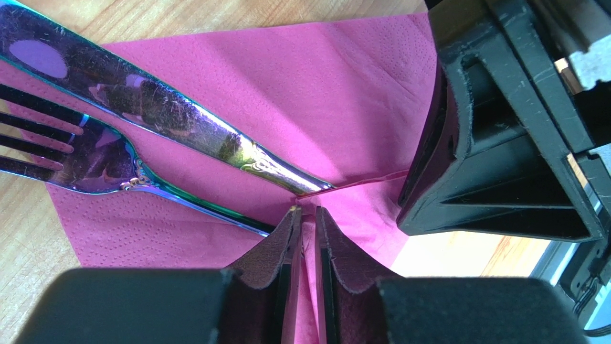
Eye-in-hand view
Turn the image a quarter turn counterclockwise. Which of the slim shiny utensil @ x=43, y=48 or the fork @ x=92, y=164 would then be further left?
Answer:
The slim shiny utensil
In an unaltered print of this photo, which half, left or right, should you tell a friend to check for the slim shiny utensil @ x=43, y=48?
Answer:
Left
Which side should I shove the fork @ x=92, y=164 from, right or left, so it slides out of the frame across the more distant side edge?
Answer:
Left
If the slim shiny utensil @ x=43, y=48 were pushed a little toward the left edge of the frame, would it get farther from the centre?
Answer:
Yes
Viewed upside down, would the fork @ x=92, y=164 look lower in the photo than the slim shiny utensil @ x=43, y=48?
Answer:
No
